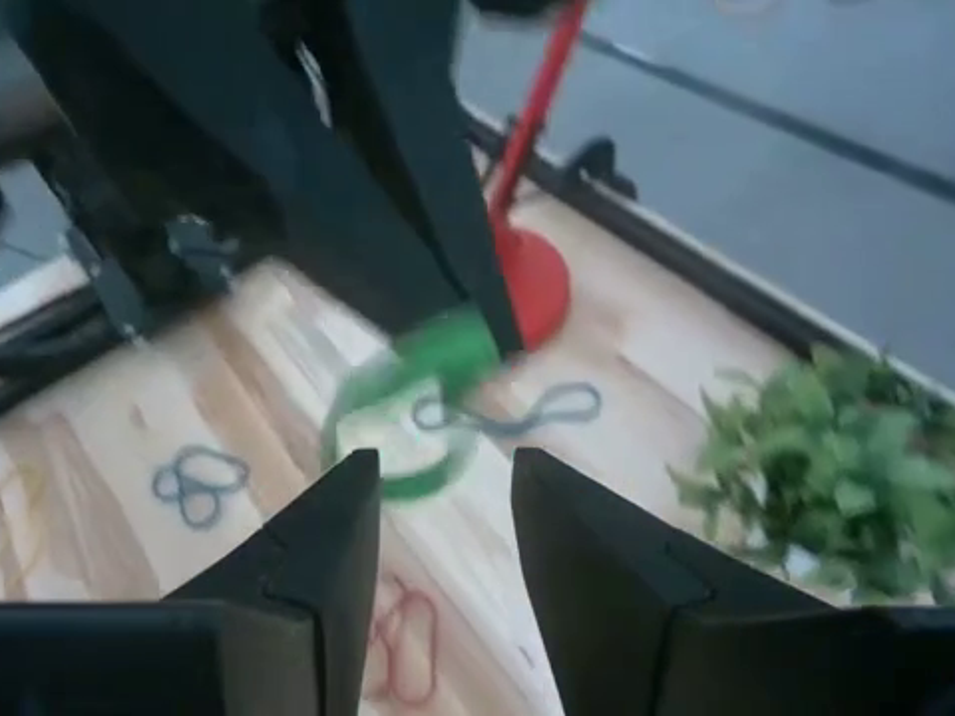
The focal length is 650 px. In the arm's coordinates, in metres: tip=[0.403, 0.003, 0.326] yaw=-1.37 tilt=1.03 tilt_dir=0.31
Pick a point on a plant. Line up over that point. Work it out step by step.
Plant: at (854, 470)
Spot straight below the gripper: (449, 471)
Offset right in the picture ≈ 0.168 m
Offset up in the picture ≈ 0.086 m
Picture right, in the arm's axes = (cos(yaw), sin(yaw)) = (cos(-1.37), sin(-1.37)) = (0.199, -0.980)
Picture up, in the arm's axes = (-sin(yaw), cos(yaw)) = (0.980, 0.199)
Move = offset right · picture right + offset up · picture up = 0.168 · (0.199, -0.980) + 0.086 · (0.980, 0.199) = (0.118, -0.148) m
Target = tip + move = (0.403, 0.003) + (0.118, -0.148) = (0.521, -0.145) m
Distance to move = √(0.118² + (-0.148)²) = 0.189 m
Lined up to begin with (within 0.02 m)? 0.189 ≥ 0.02, so no
